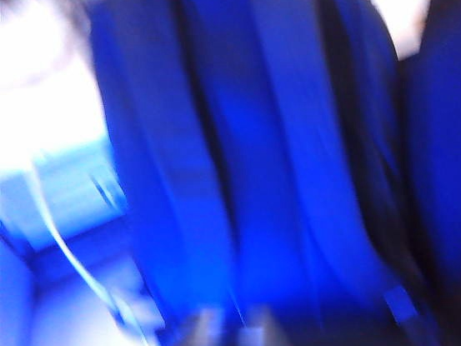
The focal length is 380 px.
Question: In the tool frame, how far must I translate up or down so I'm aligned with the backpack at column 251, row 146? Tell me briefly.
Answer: You'd move 11 centimetres down.

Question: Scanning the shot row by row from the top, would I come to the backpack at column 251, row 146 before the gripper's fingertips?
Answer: Yes.

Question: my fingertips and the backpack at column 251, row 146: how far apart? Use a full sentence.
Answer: The distance from the fingertips to the backpack at column 251, row 146 is 30 centimetres.

